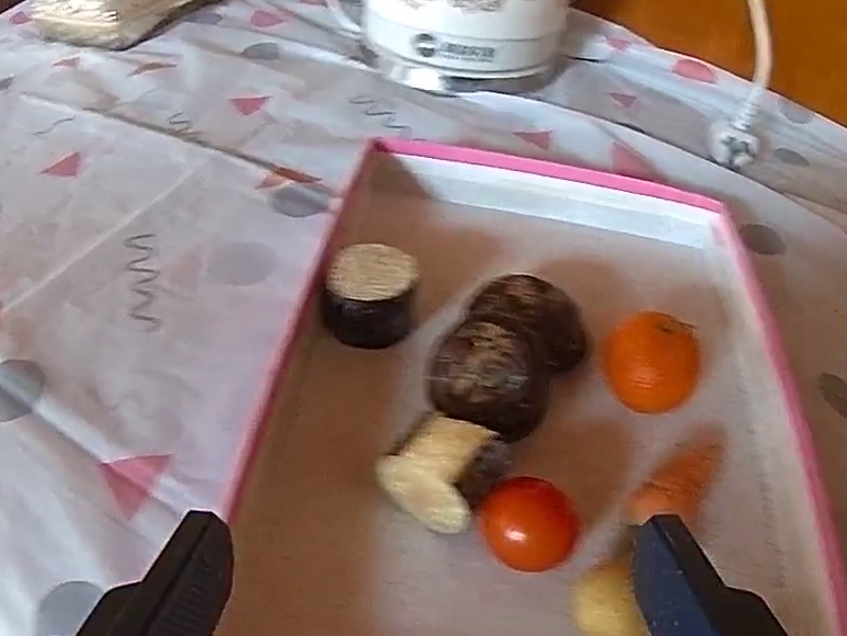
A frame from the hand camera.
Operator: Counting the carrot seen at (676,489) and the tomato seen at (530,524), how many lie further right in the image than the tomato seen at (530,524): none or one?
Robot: one
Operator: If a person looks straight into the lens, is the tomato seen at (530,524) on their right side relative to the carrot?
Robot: yes
